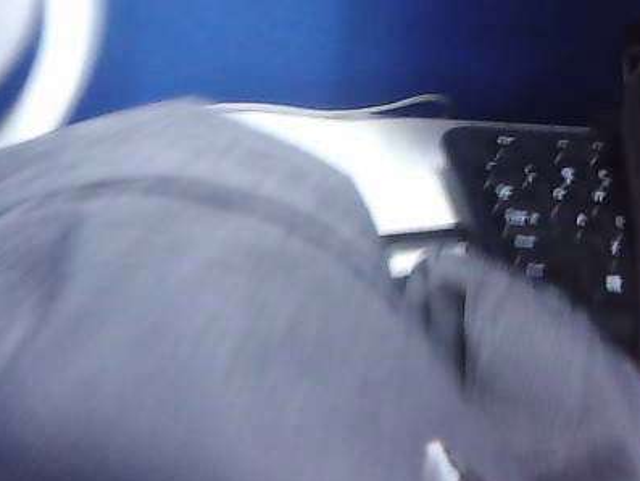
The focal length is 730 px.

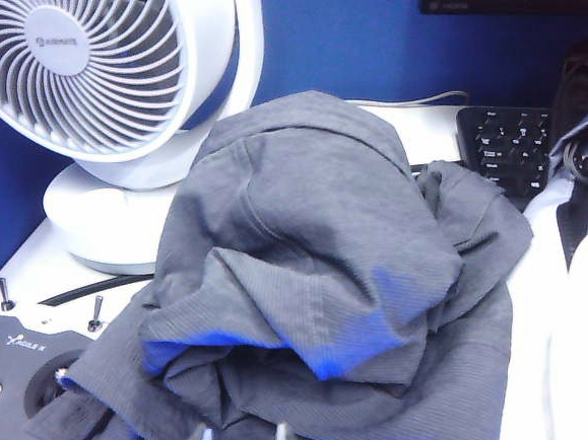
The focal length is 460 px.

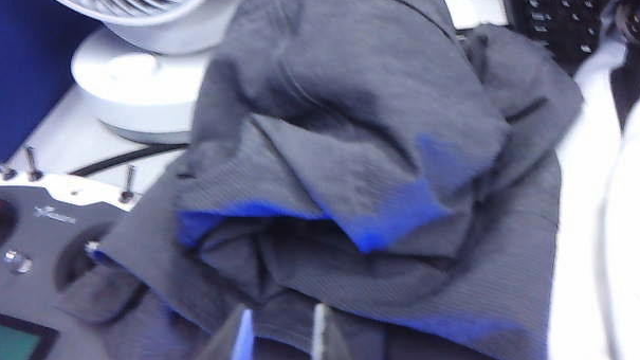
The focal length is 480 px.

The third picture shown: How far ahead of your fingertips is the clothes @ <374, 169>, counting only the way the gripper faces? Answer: 96 mm.
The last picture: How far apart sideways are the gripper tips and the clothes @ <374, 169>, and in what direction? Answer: 26 mm to the right.
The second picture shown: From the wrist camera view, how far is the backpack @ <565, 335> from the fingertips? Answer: 177 mm.
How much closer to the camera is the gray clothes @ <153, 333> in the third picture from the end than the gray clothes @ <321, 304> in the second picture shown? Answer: 49 mm.
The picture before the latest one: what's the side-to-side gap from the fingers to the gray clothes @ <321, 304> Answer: 22 mm to the right.
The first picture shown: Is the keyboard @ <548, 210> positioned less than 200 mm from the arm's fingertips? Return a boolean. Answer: False
